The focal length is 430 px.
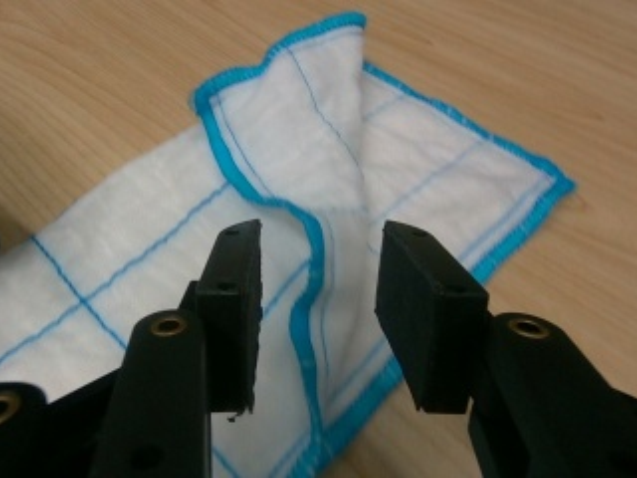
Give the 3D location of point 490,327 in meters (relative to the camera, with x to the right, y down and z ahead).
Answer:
(0.027, 0.014, 0.072)

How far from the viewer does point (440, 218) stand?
18.5cm

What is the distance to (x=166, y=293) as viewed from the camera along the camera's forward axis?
154mm

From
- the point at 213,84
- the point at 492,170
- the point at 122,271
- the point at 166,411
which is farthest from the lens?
the point at 492,170

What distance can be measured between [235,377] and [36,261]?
0.127 m

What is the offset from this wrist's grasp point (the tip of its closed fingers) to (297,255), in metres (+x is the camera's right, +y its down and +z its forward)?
(-0.006, 0.000, 0.049)

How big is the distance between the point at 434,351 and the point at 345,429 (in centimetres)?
7.1

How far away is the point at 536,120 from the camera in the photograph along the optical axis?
227mm

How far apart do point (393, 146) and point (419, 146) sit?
0.040 feet

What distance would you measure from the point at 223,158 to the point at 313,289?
0.231 ft

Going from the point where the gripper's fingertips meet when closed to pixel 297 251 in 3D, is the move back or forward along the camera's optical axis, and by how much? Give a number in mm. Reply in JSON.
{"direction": "forward", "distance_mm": 50}

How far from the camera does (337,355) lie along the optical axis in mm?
144

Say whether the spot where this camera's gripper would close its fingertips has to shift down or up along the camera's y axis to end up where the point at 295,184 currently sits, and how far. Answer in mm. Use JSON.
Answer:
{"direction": "up", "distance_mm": 27}

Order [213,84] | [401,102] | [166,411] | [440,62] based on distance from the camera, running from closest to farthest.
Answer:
[166,411] → [213,84] → [401,102] → [440,62]

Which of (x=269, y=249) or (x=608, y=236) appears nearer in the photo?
(x=269, y=249)

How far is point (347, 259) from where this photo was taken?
15.3 centimetres

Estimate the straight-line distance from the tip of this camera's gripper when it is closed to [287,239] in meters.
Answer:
0.054

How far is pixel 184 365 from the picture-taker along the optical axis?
0.059 m

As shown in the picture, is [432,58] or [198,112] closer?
[198,112]

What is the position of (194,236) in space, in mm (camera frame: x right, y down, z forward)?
(-49, -1, 165)

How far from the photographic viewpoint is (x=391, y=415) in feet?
0.453

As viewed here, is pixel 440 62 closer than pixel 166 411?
No

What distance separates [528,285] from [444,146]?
0.075 m

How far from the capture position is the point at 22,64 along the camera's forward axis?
0.746 ft

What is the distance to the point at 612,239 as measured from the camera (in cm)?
18.5

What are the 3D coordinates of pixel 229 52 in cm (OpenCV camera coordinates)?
(-5.1, -10.7, 24.4)

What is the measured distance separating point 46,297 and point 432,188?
0.530 feet
